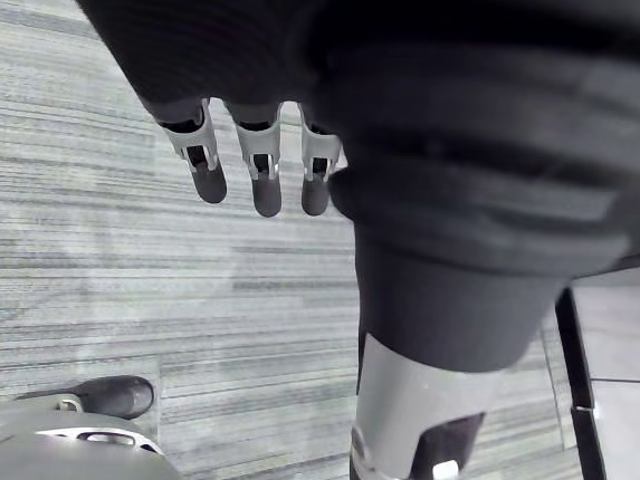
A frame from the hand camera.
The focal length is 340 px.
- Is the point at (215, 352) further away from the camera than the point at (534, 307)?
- Yes.
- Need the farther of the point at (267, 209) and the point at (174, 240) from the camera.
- The point at (174, 240).
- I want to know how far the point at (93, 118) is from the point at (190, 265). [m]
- 0.279 metres.
